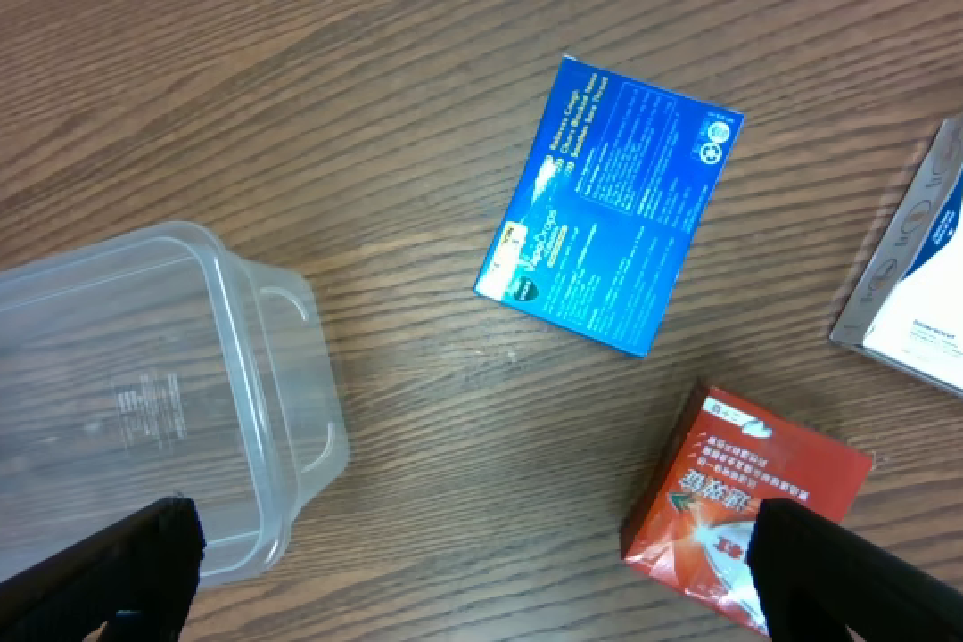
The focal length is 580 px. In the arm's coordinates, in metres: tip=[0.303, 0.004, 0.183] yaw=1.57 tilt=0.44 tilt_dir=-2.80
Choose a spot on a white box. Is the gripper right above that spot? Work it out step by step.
White box: pixel (962, 257)
Where the gripper would land: (530, 382)
Offset right in the image ≈ 0.167 m
Offset up in the image ≈ 0.057 m
Image right, in the arm's axes = (cos(yaw), sin(yaw)) = (cos(1.57), sin(1.57)) = (0.001, 1.000)
Image up, in the arm's axes = (-sin(yaw), cos(yaw)) = (-1.000, 0.001)
Move = offset right · image right + offset up · image up = 0.167 · (0.001, 1.000) + 0.057 · (-1.000, 0.001) = (-0.057, 0.167) m
Goal = tip + move = (0.303, 0.004) + (-0.057, 0.167) = (0.246, 0.171) m
Length of the move = √((-0.057)² + 0.167²) = 0.176 m
Lined up (within 0.02 m)? 0.176 ≥ 0.02, so no
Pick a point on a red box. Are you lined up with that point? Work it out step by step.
Red box: pixel (735, 491)
Where the gripper would land: (530, 382)
Offset right in the image ≈ 0.088 m
Offset up in the image ≈ -0.040 m
Image right, in the arm's axes = (cos(yaw), sin(yaw)) = (cos(1.57), sin(1.57)) = (0.001, 1.000)
Image up, in the arm's axes = (-sin(yaw), cos(yaw)) = (-1.000, 0.001)
Move = offset right · image right + offset up · image up = 0.088 · (0.001, 1.000) + (-0.040) · (-1.000, 0.001) = (0.040, 0.088) m
Goal = tip + move = (0.303, 0.004) + (0.040, 0.088) = (0.343, 0.092) m
Length of the move = √(0.040² + 0.088²) = 0.097 m
Lined up (within 0.02 m)? 0.097 ≥ 0.02, so no
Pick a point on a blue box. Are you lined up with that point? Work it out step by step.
Blue box: pixel (609, 202)
Where the gripper would land: (530, 382)
Offset right in the image ≈ 0.035 m
Offset up in the image ≈ 0.083 m
Image right, in the arm's axes = (cos(yaw), sin(yaw)) = (cos(1.57), sin(1.57)) = (0.001, 1.000)
Image up, in the arm's axes = (-sin(yaw), cos(yaw)) = (-1.000, 0.001)
Move = offset right · image right + offset up · image up = 0.035 · (0.001, 1.000) + 0.083 · (-1.000, 0.001) = (-0.083, 0.035) m
Goal = tip + move = (0.303, 0.004) + (-0.083, 0.035) = (0.220, 0.039) m
Length of the move = √((-0.083)² + 0.035²) = 0.090 m
Lined up (within 0.02 m)? 0.090 ≥ 0.02, so no
